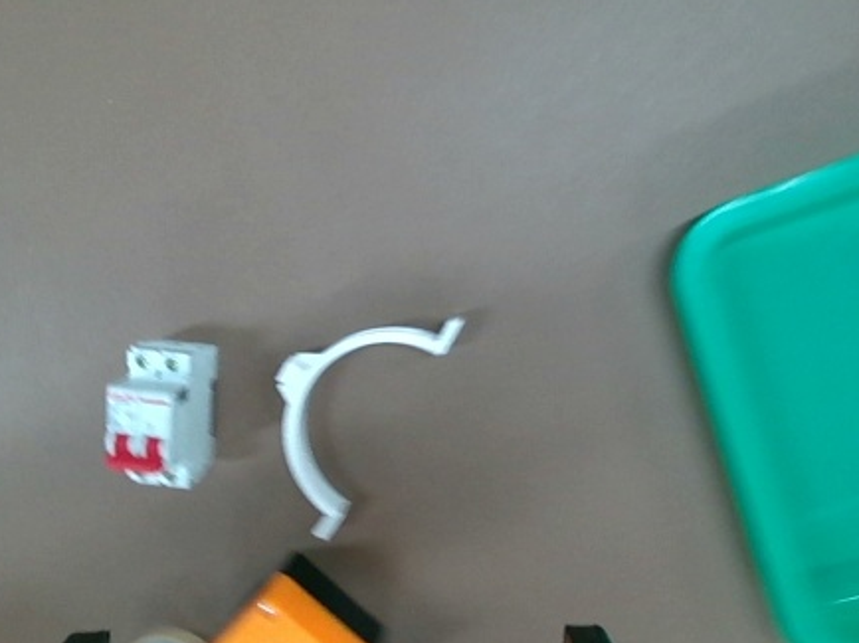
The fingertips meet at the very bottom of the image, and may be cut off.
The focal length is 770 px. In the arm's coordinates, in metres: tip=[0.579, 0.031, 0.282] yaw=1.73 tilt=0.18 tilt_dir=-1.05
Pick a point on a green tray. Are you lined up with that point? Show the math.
Green tray: pixel (848, 291)
Spot straight below the gripper: (447, 379)
Offset right in the picture ≈ 0.209 m
Offset up in the picture ≈ 0.049 m
Picture right, in the arm's axes = (cos(yaw), sin(yaw)) = (cos(1.73), sin(1.73)) = (-0.159, 0.987)
Picture up, in the arm's axes = (-sin(yaw), cos(yaw)) = (-0.987, -0.159)
Move = offset right * picture right + offset up * picture up = 0.209 * (-0.159, 0.987) + 0.049 * (-0.987, -0.159) = (-0.082, 0.198) m
Target = tip + move = (0.579, 0.031) + (-0.082, 0.198) = (0.497, 0.229) m
Distance to move = sqrt((-0.082)^2 + 0.198^2) = 0.214 m
Lined up (within 0.02 m)? 0.214 >= 0.02, so no
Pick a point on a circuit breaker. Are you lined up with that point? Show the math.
Circuit breaker: pixel (161, 410)
Spot straight below the gripper: (447, 379)
Offset right in the picture ≈ -0.147 m
Offset up in the picture ≈ -0.008 m
Picture right, in the arm's axes = (cos(yaw), sin(yaw)) = (cos(1.73), sin(1.73)) = (-0.159, 0.987)
Picture up, in the arm's axes = (-sin(yaw), cos(yaw)) = (-0.987, -0.159)
Move = offset right * picture right + offset up * picture up = -0.147 * (-0.159, 0.987) + (-0.008) * (-0.987, -0.159) = (0.031, -0.144) m
Target = tip + move = (0.579, 0.031) + (0.031, -0.144) = (0.610, -0.113) m
Distance to move = sqrt(0.031^2 + (-0.144)^2) = 0.147 m
Lined up (within 0.02 m)? 0.147 >= 0.02, so no
